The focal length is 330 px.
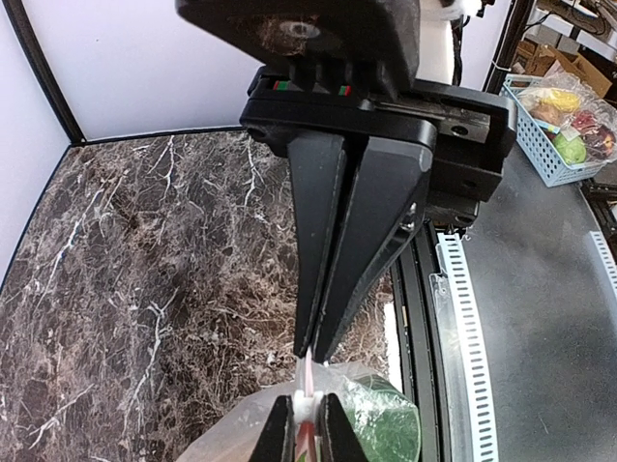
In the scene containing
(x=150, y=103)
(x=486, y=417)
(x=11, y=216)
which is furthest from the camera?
(x=150, y=103)

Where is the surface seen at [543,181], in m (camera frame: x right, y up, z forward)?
(0.501, 0.106, 0.578)

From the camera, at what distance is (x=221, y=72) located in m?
0.614

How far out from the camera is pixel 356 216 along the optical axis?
0.327ft

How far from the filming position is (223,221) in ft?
1.716

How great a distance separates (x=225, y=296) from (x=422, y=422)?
31.4cm

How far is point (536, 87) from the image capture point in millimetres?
578

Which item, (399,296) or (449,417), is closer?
(449,417)

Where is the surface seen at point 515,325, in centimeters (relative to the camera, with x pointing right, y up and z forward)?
(31.0, -14.0, 41.6)

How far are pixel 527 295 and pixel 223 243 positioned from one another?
19.28 inches

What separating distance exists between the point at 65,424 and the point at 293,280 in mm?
407

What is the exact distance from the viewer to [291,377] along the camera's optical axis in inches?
15.31

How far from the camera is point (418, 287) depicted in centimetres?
45.7

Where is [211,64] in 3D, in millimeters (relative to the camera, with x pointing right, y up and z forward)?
(-196, 340, 597)

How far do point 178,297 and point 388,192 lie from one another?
424 millimetres

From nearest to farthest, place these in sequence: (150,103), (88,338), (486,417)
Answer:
(486,417)
(88,338)
(150,103)

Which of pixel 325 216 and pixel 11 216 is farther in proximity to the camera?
pixel 11 216

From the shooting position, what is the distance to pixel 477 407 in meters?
0.355

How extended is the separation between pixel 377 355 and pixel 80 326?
44.0 centimetres

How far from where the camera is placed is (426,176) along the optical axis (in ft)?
0.323

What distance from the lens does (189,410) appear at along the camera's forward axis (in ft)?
1.177

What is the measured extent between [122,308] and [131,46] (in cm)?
51.6

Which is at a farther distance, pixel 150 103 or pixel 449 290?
pixel 150 103
